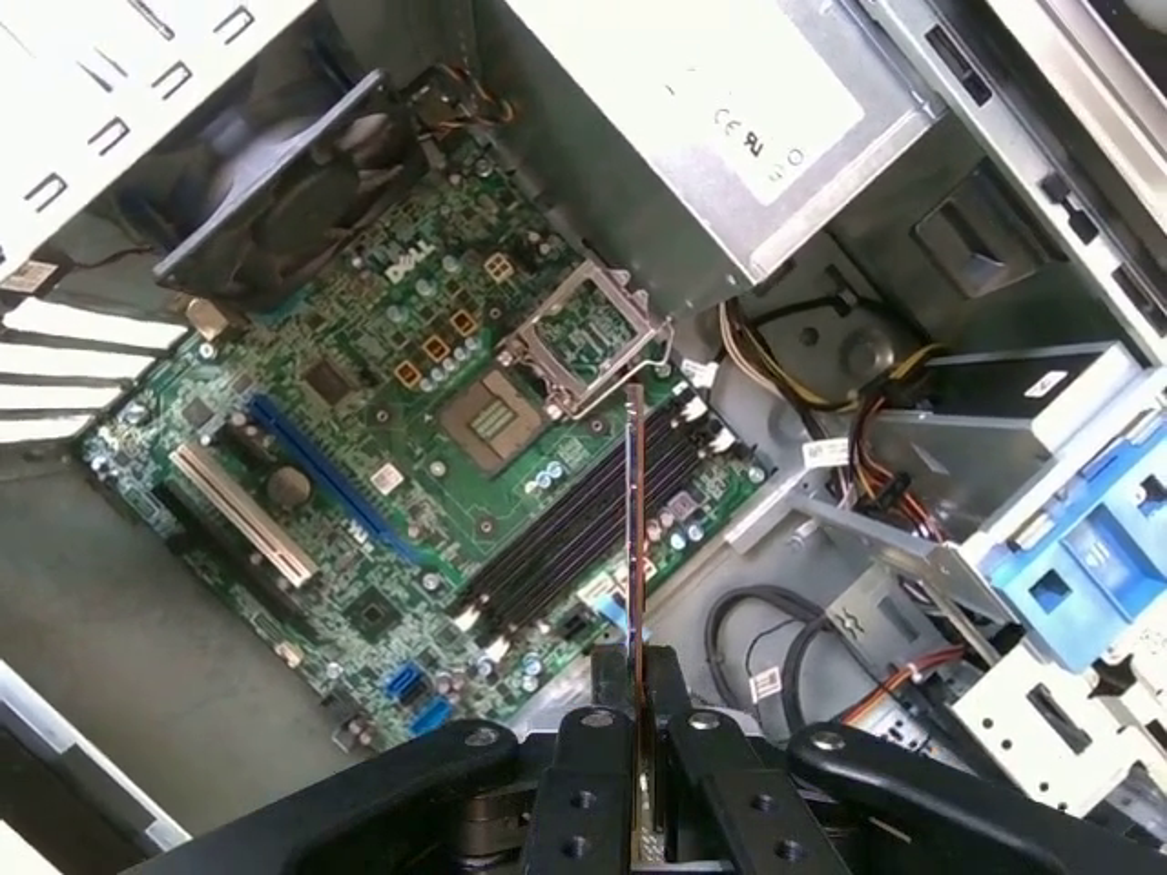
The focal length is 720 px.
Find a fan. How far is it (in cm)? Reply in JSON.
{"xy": [289, 163], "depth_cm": 20.7}
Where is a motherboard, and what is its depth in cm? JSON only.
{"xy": [383, 463], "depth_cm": 35.4}
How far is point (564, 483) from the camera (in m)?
0.361
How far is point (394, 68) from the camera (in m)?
0.262
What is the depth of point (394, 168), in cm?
27.2
